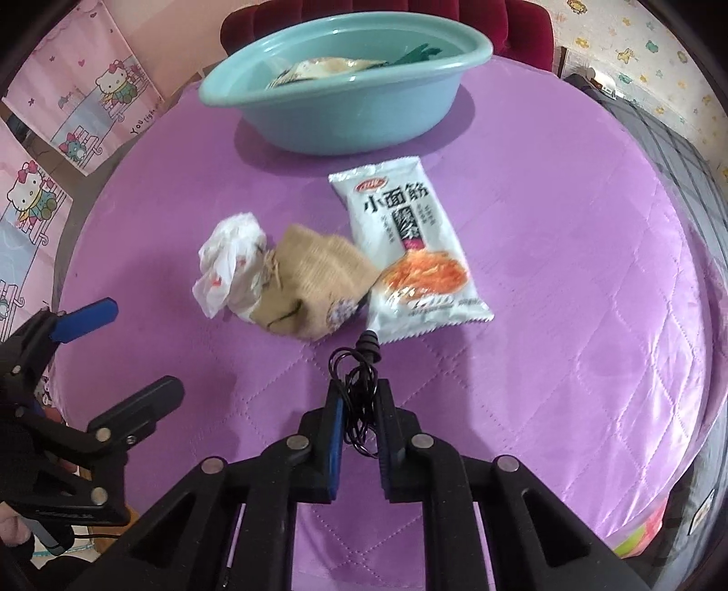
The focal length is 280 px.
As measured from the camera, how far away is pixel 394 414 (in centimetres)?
9.0

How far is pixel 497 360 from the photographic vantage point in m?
0.146

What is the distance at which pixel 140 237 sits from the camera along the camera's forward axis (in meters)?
0.229

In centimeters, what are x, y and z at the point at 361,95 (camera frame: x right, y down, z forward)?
(0.1, -13.8, 13.5)

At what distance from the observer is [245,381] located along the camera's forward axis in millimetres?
168

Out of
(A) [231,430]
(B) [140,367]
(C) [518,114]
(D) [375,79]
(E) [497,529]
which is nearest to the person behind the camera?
(E) [497,529]

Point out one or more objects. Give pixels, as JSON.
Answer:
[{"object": "tangled black thin cord", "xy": [357, 387]}]

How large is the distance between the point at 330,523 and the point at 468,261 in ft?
0.604

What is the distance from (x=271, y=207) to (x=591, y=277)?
251 millimetres

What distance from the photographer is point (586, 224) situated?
158 millimetres

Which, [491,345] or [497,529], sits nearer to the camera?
[497,529]

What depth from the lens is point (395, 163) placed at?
192mm

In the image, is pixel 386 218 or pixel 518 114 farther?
pixel 518 114

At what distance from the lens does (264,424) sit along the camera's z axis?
158 mm

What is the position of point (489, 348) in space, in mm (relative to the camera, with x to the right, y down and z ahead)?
(75, 19, 148)

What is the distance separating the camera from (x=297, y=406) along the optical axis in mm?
159

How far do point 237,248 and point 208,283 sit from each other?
0.027 meters

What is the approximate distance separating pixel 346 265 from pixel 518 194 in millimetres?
152
